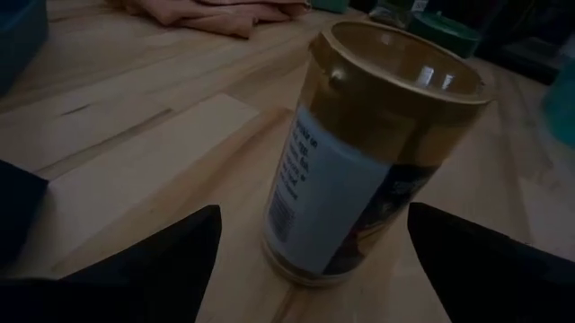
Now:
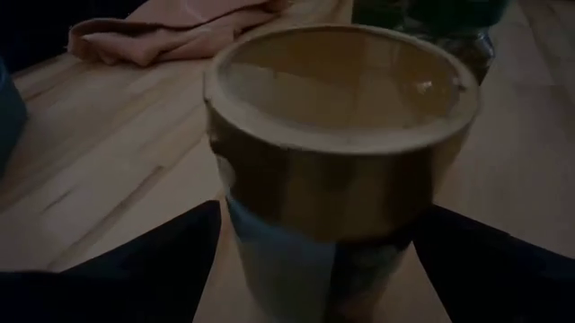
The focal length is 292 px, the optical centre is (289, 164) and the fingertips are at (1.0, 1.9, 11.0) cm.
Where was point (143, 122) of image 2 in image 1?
[157, 71]
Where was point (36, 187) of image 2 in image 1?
[48, 96]
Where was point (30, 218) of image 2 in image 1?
[40, 121]
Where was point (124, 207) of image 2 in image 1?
[132, 132]
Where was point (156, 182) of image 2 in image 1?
[165, 121]
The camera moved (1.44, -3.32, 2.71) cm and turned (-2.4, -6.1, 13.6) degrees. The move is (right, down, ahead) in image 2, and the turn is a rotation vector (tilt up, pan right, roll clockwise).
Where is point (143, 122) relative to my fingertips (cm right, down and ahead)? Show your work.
Match in image 1: (157, 71)
Lens distortion: small
Without the rotation = (157, 71) rotated by (2.4, 6.1, -13.6) degrees = (173, 91)
Disparity in y = 91 - 122 = -31 px
Pixels from centre = 91 - 164 = -73 px
Depth = (focal length * move down - pixels from centre * move ahead) / disparity = (292 * (-3.32) - (-73) * 2.71) / (-31) = (-969.44 - (-197.83)) / (-31) = -771.61 / (-31) = 24.9 cm
Right of the camera ≈ -12.6 cm
Down from the camera ≈ -3.6 cm
Offset = (right, down, depth) - fingertips = (-12.6, -3.6, 24.9) - (1.0, 1.9, 11.0) = (-13.6, -5.5, 13.9) cm
Is that point where the fingertips would close? no
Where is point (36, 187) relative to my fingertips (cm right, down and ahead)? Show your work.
Match in image 1: (48, 96)
Lens distortion: small
Without the rotation = (48, 96) rotated by (2.4, 6.1, -13.6) degrees = (85, 140)
Disparity in x = 85 - 36 = 49 px
Pixels from centre = 85 - 289 = -204 px
Depth = (focal length * move right - pixels from centre * move ahead) / disparity = (292 * 1.44 - (-204) * 2.71) / 49 = (420.48 - (-552.84)) / 49 = 973.32 / 49 = 19.9 cm
Right of the camera ≈ -17.5 cm
Down from the camera ≈ 1.6 cm
Offset = (right, down, depth) - fingertips = (-17.5, 1.6, 19.9) - (1.0, 1.9, 11.0) = (-18.5, -0.3, 8.9) cm
Is that point where the fingertips would close? no
